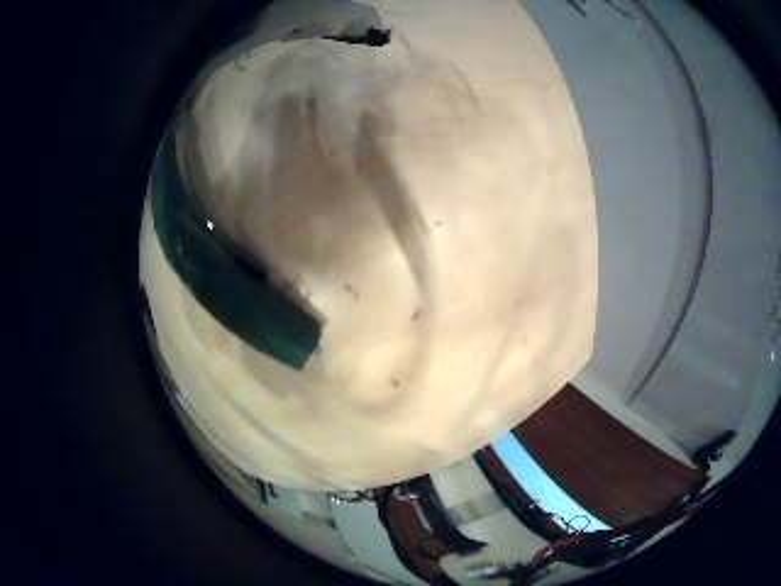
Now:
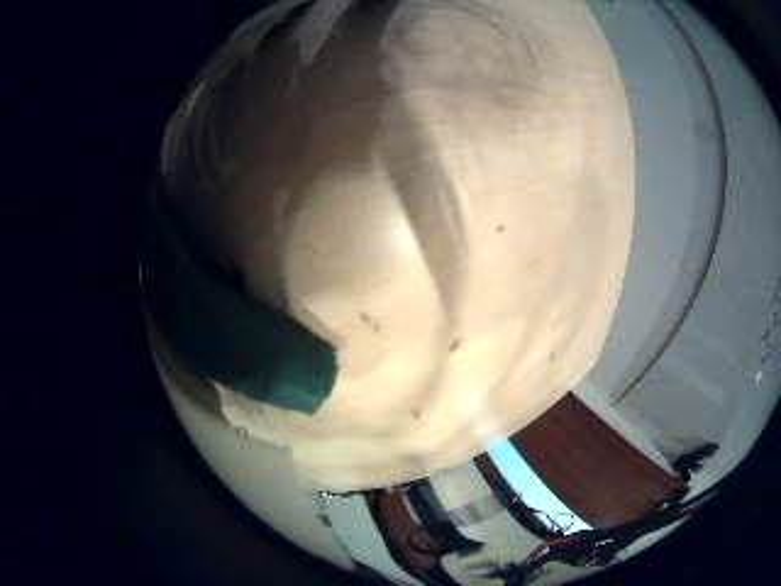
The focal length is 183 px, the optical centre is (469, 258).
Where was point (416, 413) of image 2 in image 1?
[396, 382]
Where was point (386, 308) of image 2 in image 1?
[364, 282]
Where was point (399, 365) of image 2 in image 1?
[376, 329]
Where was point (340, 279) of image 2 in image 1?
[334, 262]
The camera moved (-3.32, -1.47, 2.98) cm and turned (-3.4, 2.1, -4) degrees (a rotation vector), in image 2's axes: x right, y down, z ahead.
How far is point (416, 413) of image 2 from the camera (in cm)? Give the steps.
In image 1: (396, 382)
Lens distortion: too large to triangulate
Depth ≈ 9.2 cm
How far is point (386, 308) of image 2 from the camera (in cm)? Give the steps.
In image 1: (364, 282)
Lens distortion: too large to triangulate
Depth ≈ 6.4 cm
